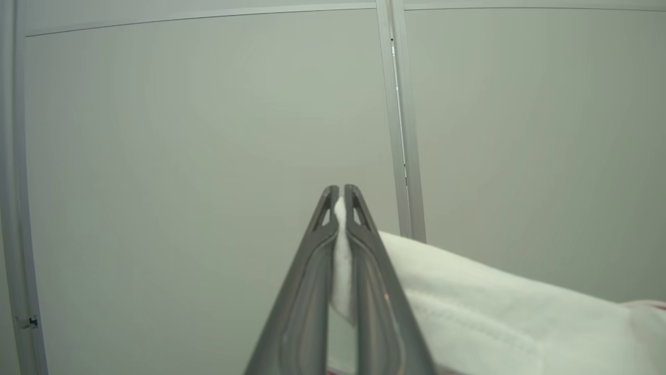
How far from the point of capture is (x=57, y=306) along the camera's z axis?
0.618m

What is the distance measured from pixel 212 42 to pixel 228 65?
7.3 centimetres

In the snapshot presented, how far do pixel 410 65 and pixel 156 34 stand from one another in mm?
673

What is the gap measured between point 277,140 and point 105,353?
2.374ft

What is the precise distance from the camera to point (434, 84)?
687 millimetres

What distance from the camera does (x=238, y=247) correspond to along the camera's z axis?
653mm

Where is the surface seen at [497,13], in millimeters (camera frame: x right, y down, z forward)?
(469, -474, 695)

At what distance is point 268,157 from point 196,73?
0.933 feet

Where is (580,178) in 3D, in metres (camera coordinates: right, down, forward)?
(0.723, -0.005, 0.706)

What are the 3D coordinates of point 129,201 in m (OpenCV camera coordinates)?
(-0.519, 0.055, 0.633)

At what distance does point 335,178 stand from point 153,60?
22.02 inches

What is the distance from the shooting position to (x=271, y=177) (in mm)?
661

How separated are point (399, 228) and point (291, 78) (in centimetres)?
49.4

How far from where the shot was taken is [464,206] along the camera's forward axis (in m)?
0.694

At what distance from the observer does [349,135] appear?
677 mm

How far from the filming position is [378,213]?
0.678 metres

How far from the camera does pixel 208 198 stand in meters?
0.648

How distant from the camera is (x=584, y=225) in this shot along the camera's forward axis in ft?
2.313
